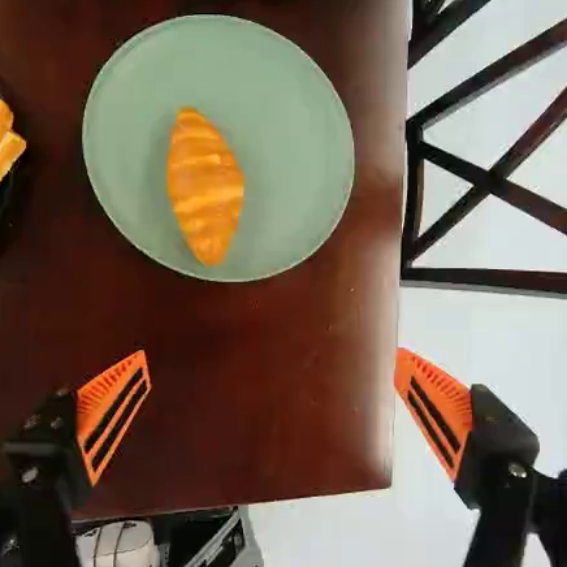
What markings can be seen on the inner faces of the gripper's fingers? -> Each finger has dark lengthwise slots and a row of fine ridges.
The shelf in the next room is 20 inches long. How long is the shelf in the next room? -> 20 inches
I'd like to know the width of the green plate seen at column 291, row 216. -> approximately 256mm
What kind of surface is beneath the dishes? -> A dark reddish-brown tabletop
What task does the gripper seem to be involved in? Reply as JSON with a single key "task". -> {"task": "handling food on a table, such as placing or picking up a croissant"}
